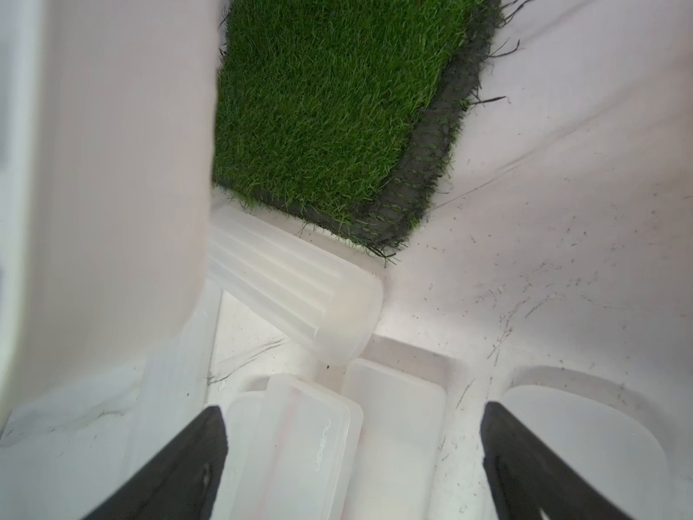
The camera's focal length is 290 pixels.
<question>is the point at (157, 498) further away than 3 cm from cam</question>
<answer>Yes</answer>
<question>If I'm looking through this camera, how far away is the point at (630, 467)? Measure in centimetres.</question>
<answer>The camera is 15.2 cm from the point at (630, 467).</answer>
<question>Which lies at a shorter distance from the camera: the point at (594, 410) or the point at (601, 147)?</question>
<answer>The point at (594, 410) is the nearer one.</answer>
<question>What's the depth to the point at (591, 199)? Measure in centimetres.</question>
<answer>19.4 cm, roughly.</answer>
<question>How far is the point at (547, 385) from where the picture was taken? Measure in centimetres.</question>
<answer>Estimated at 17.9 cm.</answer>
